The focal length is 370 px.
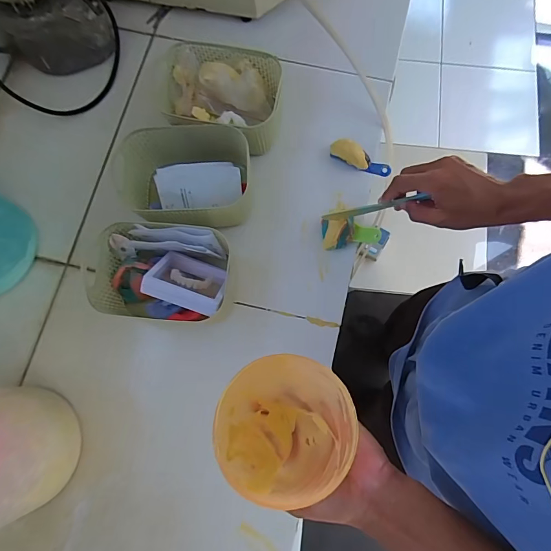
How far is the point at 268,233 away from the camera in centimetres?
54.7

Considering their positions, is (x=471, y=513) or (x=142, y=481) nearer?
(x=471, y=513)

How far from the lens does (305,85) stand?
2.033 feet

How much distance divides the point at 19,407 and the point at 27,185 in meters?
0.363

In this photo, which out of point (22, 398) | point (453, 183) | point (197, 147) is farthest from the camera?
point (197, 147)

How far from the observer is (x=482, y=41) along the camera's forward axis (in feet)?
5.429

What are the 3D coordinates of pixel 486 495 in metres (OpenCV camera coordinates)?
(0.166, 0.173, 0.269)

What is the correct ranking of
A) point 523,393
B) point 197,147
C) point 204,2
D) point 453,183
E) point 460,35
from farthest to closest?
point 460,35
point 204,2
point 197,147
point 453,183
point 523,393

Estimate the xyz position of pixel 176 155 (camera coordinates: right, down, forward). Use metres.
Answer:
(-0.134, -0.167, 0.550)

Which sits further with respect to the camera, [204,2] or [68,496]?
[204,2]

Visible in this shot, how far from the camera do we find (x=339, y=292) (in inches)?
20.50

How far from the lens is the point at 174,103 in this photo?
1.893 ft

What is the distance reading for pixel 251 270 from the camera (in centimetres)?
53.4

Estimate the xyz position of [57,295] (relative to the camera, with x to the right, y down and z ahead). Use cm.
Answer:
(-30.1, 2.9, 56.2)

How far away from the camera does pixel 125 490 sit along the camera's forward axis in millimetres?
491

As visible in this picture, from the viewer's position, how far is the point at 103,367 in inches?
20.23

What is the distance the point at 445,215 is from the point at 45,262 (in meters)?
0.548

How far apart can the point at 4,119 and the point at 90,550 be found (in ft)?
2.042

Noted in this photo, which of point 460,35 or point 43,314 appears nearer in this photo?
point 43,314

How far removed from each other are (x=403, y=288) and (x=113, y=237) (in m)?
1.051

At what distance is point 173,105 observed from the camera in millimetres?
578

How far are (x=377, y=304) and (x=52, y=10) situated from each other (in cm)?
109.8

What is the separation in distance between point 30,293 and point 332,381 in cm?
45.7
